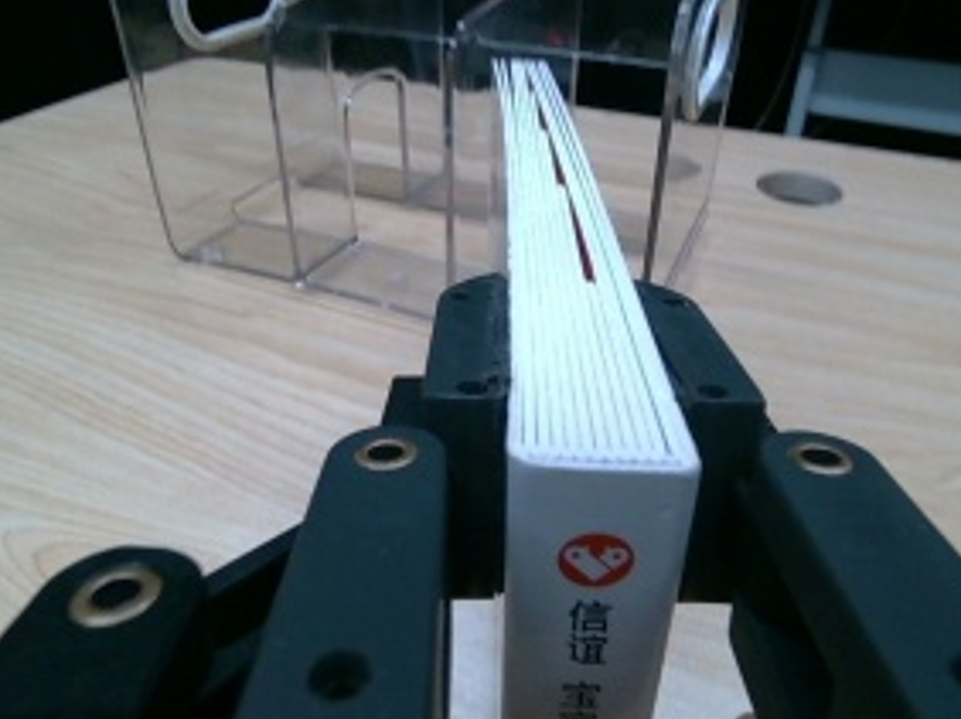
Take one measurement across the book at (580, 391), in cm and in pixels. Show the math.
Physical size ≈ 1.7 cm
Edge pixels: (511, 392), (674, 390)
Size in the image = sqrt((674 - 511)^2 + (392 - 390)^2) = 163 px
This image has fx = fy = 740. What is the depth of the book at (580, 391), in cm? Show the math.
Distance from the camera = focal length * physical size / size in the image = 740 * 1.7 / 163 = 7.7 cm
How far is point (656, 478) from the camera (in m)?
0.066
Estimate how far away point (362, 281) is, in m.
0.346
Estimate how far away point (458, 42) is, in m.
0.258
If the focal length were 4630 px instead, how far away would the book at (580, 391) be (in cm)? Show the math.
Distance from the camera = focal length * physical size / size in the image = 4630 * 1.7 / 163 = 48.3 cm
